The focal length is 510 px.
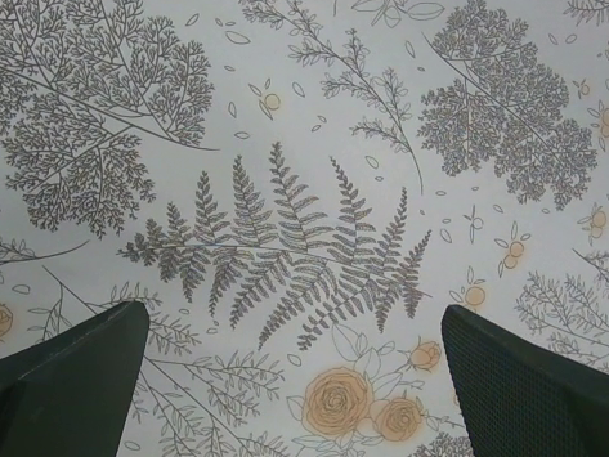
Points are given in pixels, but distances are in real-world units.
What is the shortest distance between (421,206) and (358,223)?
0.121ft

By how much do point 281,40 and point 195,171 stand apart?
0.240ft

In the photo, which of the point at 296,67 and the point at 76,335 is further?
the point at 296,67

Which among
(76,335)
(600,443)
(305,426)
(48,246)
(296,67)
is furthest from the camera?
(305,426)

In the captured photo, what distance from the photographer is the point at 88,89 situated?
0.217m

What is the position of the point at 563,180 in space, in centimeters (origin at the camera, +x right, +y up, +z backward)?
(15.0, 2.7, -29.6)

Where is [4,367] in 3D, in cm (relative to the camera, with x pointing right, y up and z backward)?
(-5.7, -2.7, -9.3)

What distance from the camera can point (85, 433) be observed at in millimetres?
107

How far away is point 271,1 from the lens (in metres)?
0.236

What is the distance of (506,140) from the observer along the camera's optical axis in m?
0.281

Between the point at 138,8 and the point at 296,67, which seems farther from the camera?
the point at 296,67

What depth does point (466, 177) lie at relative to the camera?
276 millimetres

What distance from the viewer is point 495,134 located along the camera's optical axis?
0.913 feet

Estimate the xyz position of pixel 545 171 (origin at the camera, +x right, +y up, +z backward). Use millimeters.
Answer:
(137, 32, -291)

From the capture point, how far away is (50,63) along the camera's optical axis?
0.693ft

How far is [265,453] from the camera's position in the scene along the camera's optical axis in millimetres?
260

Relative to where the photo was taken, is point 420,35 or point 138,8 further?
point 420,35

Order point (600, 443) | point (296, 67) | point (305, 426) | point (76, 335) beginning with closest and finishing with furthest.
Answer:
point (600, 443) < point (76, 335) < point (296, 67) < point (305, 426)

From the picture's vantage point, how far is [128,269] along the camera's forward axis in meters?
0.229

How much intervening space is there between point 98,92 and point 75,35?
24mm

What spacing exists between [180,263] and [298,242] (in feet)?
0.190

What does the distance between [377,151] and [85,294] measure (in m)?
0.156

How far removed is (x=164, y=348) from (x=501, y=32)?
237 millimetres
